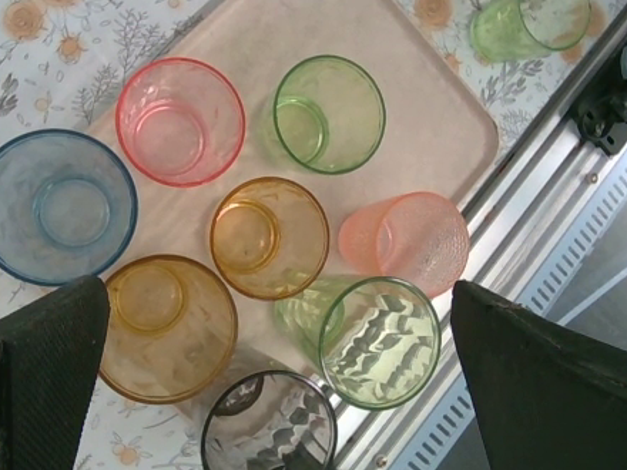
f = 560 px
Is pixel (20,24) nearer to the point the photo was taken from than pixel (280,53)? Answer yes or no.

Yes

Given pixel (184,63) and pixel (563,402), return the one farther from the camera.

Pixel (184,63)

Can you tell if pixel (559,457) is more than 0.05 meters away from the camera? Answer yes or no.

Yes

Pixel (332,318) closer than pixel (415,239)? Answer yes or no.

Yes

need distance pixel (332,318) to pixel (184,63)
Use metres.

0.187 meters

